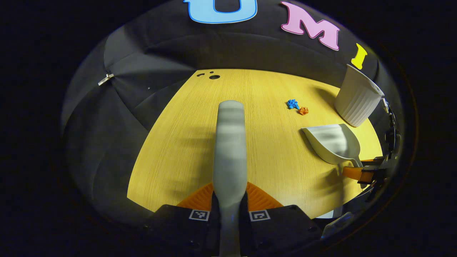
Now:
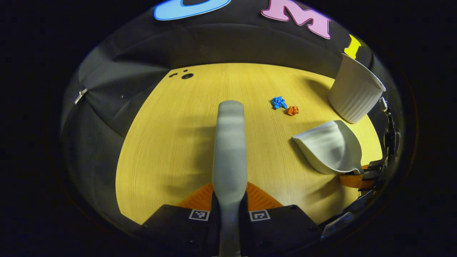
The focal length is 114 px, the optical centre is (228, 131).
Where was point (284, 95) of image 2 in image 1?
[297, 98]
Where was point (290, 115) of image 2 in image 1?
[301, 114]
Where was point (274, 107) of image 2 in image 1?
[289, 107]
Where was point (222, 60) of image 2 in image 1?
[245, 67]
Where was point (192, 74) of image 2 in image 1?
[218, 76]
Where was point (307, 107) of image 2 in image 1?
[316, 110]
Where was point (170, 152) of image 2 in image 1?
[202, 135]
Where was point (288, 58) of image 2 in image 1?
[301, 68]
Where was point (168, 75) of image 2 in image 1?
[196, 74]
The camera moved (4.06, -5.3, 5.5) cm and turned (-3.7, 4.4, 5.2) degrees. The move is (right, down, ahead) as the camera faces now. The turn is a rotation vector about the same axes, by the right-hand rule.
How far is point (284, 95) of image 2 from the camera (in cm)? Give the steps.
Match in image 1: (297, 98)
Lens distortion: too large to triangulate
Estimated depth: about 32.0 cm
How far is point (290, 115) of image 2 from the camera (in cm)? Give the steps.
Match in image 1: (301, 114)
Lens distortion: too large to triangulate
Estimated depth: about 27.1 cm
